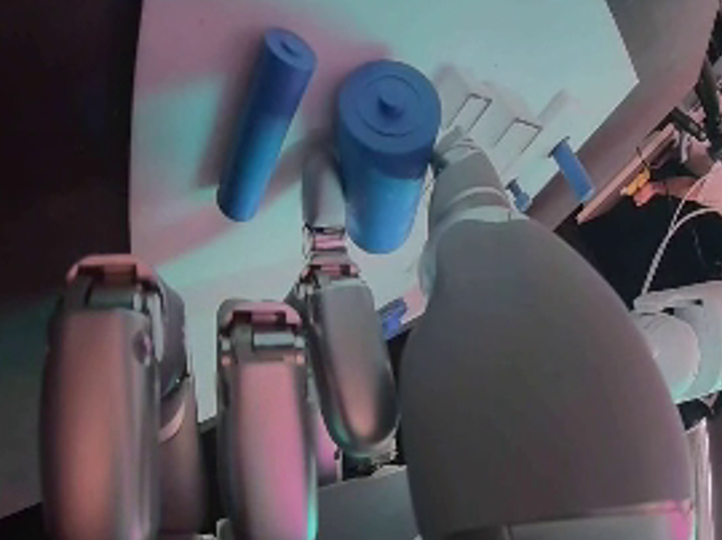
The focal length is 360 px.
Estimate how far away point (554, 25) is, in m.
0.151
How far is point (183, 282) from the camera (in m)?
0.136
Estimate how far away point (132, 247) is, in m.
0.103
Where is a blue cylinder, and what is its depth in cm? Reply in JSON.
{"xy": [282, 70], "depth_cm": 7.8}
